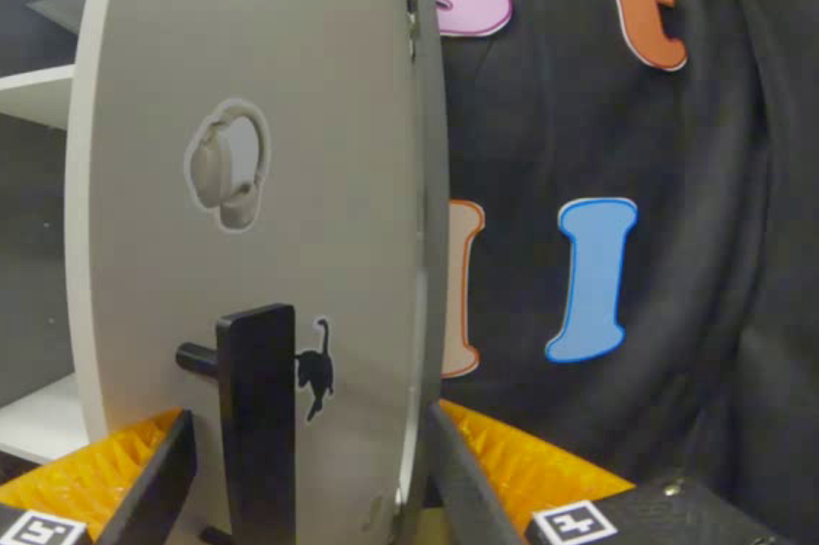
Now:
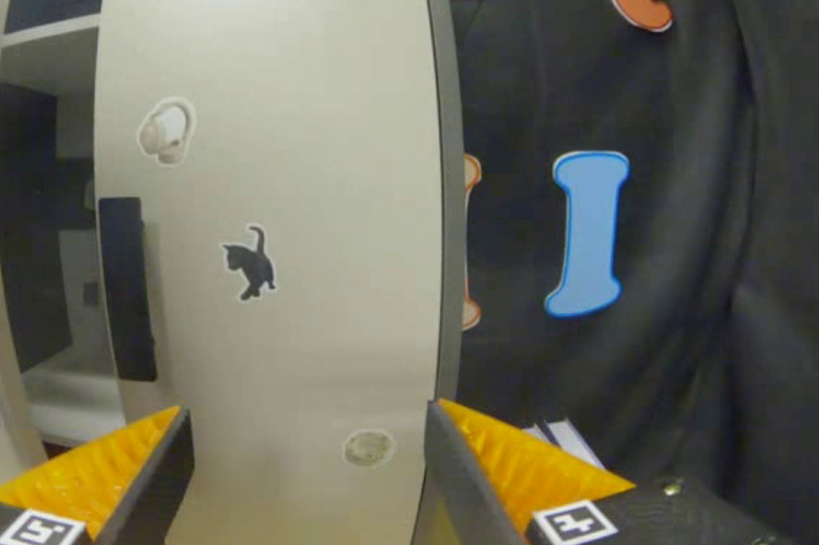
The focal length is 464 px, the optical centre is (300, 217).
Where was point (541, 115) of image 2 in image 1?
[547, 162]
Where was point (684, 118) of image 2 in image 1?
[695, 161]
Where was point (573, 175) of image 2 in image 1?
[579, 222]
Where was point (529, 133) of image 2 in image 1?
[535, 180]
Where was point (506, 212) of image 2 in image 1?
[509, 259]
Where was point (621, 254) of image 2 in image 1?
[626, 300]
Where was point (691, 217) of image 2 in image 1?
[699, 263]
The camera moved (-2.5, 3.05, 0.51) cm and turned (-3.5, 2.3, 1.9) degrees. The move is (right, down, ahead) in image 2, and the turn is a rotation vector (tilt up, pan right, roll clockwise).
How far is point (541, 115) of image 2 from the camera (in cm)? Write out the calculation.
In image 1: (547, 162)
Lens distortion: too large to triangulate
Depth by eye ≈ 64.9 cm
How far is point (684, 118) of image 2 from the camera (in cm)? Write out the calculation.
In image 1: (695, 161)
Lens distortion: too large to triangulate
Depth by eye ≈ 60.9 cm
